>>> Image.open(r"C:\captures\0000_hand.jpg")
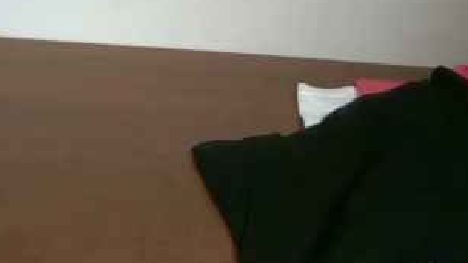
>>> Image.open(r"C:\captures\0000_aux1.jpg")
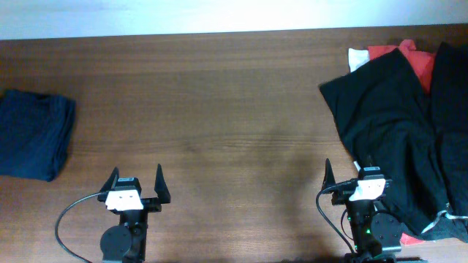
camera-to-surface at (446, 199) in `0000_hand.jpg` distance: 39.2 cm.
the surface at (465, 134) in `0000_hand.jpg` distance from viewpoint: 45.5 cm.
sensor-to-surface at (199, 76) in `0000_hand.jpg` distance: 56.0 cm.
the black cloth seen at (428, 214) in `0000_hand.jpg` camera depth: 37.5 cm.
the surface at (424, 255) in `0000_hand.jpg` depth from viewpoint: 33.7 cm.
